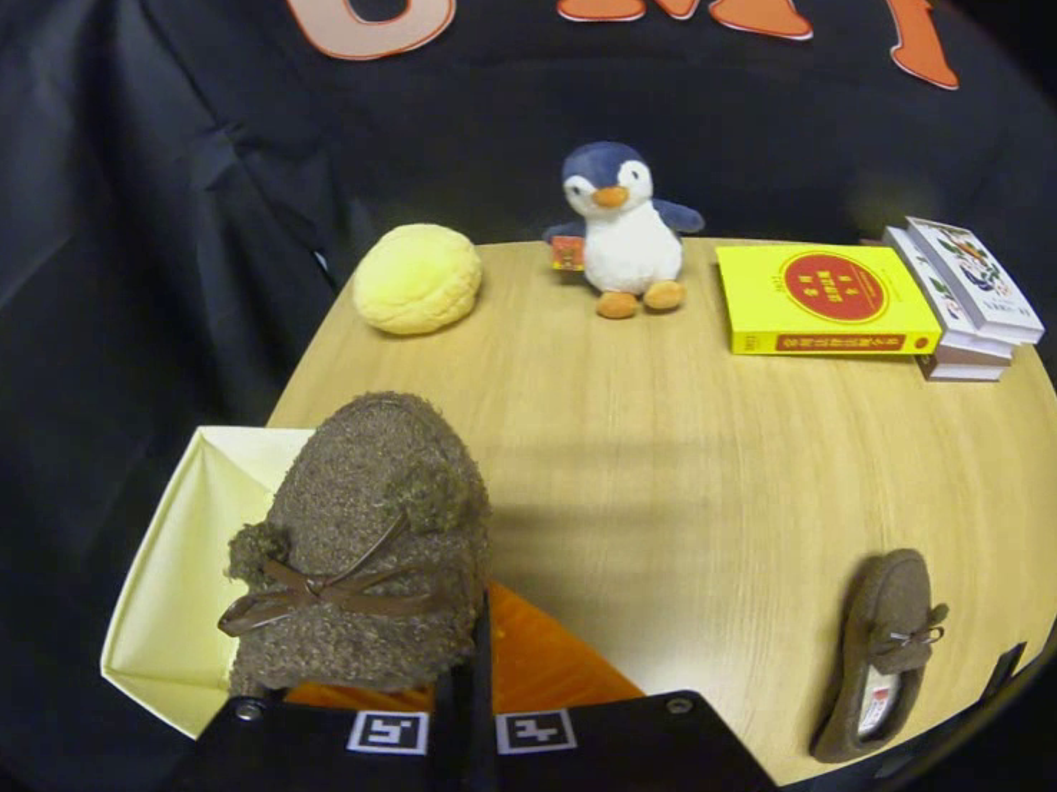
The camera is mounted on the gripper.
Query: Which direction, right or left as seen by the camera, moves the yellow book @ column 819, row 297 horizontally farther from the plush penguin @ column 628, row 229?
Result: right
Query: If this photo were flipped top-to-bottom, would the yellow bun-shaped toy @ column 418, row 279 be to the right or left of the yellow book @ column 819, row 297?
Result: left
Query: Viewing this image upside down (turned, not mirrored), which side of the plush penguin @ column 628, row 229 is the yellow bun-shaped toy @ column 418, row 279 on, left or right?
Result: right
